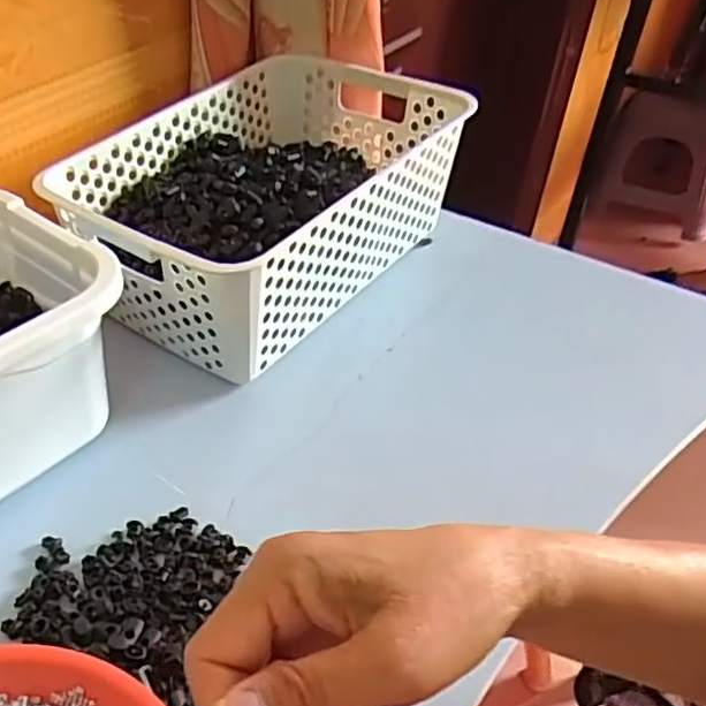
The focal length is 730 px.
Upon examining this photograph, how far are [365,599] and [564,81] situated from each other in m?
1.488

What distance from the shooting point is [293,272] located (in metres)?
0.481

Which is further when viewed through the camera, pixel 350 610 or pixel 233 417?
pixel 233 417

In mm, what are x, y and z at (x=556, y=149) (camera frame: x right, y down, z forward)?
(414, -424, 1663)

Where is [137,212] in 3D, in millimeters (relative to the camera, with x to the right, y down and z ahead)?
(-169, -109, 554)

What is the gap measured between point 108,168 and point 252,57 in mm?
190

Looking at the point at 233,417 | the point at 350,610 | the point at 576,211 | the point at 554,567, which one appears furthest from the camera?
the point at 576,211

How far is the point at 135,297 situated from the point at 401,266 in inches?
9.07

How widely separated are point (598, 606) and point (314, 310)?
317 mm

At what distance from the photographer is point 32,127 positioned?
53.8cm

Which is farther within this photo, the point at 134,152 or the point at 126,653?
the point at 134,152

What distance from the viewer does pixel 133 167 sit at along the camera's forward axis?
570 mm

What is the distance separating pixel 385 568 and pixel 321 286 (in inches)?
12.62

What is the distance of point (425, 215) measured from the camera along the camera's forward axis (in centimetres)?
62.5

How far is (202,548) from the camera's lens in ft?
1.312

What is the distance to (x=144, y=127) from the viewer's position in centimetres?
56.5

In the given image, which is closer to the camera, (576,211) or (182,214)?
(182,214)

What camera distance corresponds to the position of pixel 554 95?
1551 mm

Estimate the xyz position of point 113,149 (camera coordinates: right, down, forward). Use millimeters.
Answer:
(-185, -156, 547)

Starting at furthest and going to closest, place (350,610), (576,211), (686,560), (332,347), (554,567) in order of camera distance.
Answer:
(576,211), (332,347), (686,560), (554,567), (350,610)

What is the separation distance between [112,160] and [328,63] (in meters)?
0.212

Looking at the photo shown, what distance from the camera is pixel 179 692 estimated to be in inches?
13.10

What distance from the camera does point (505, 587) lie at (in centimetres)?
24.5
